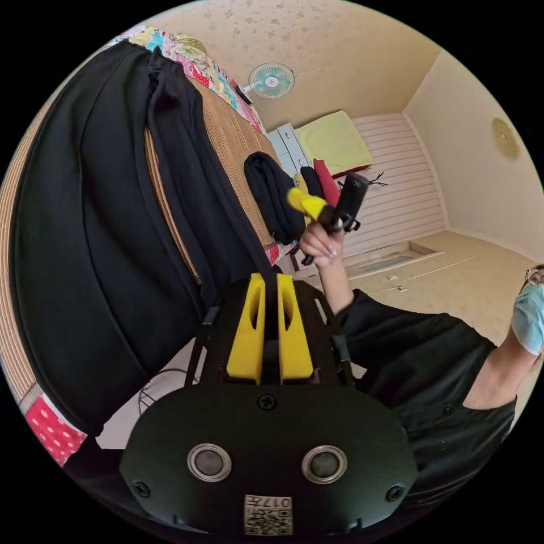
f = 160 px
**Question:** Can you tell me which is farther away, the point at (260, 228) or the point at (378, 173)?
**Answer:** The farther one is the point at (378, 173).

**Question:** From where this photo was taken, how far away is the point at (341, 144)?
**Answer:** Maybe 1.61 meters.

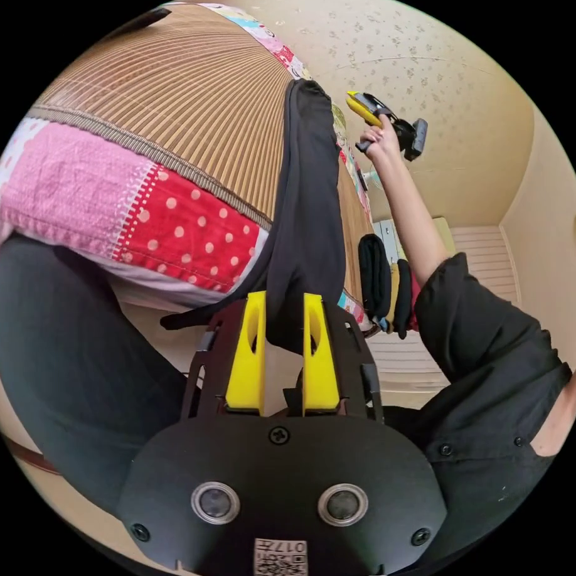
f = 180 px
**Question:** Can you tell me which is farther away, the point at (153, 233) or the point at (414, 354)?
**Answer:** The farther one is the point at (414, 354).

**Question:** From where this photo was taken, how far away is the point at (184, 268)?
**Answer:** Maybe 0.16 meters.

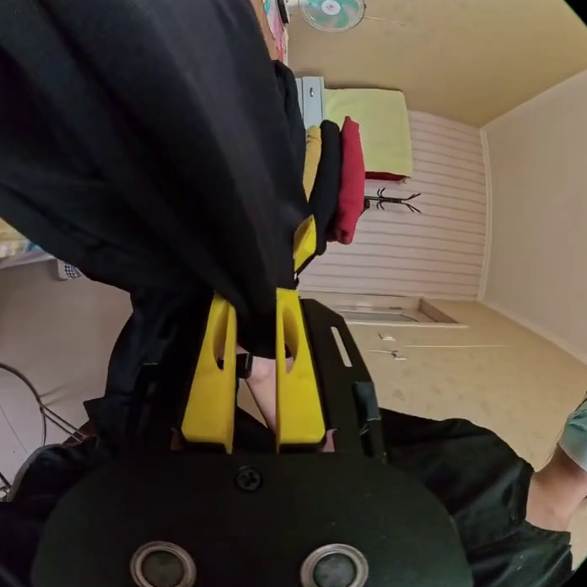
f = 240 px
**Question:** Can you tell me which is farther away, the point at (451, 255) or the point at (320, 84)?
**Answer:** The farther one is the point at (451, 255).

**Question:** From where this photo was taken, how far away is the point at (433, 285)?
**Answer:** Maybe 2.67 meters.

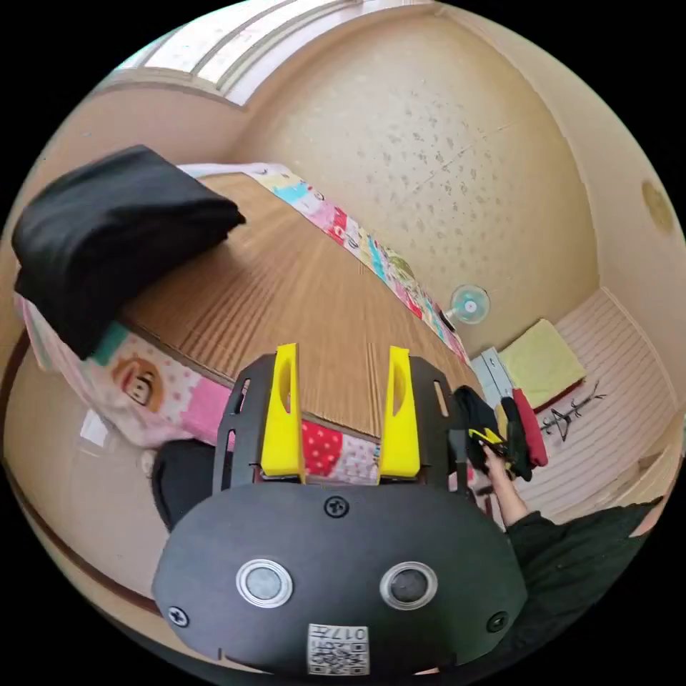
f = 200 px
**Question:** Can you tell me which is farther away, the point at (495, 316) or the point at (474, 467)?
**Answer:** The farther one is the point at (495, 316).

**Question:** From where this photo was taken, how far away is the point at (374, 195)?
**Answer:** Maybe 1.27 meters.

